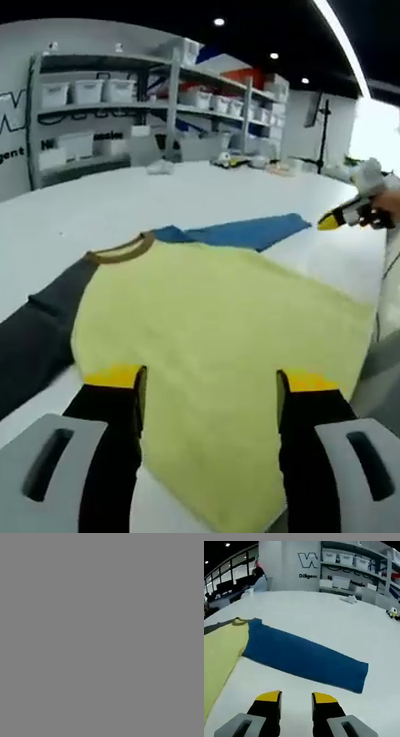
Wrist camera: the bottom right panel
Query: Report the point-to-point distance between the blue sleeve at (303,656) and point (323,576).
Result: Close to 257.7 centimeters.
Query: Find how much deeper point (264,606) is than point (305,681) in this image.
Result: That's about 38.3 centimeters.
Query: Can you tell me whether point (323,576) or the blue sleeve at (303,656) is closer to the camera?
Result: The blue sleeve at (303,656) is closest.
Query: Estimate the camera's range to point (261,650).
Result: That's 24.1 centimeters.
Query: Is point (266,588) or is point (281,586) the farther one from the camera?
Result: Farther: point (281,586)
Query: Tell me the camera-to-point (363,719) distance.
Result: Looks like 10.6 centimeters.
